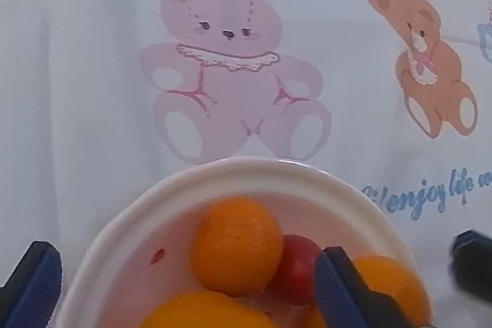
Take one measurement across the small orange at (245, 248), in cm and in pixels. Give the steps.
True size ≈ 3.8 cm
Endpoints: (194, 233), (281, 259)
Size in pixels = sqrt((281 - 194)^2 + (259 - 233)^2) = 91 px
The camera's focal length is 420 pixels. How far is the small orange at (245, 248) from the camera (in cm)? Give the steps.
Distance from the camera = focal length * true size / size in pixels = 420 * 3.8 / 91 = 17.5 cm
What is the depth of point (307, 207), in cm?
20.6
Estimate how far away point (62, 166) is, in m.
0.179
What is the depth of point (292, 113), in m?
0.235
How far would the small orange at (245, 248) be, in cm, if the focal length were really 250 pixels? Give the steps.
Distance from the camera = focal length * true size / size in pixels = 250 * 3.8 / 91 = 10.4 cm
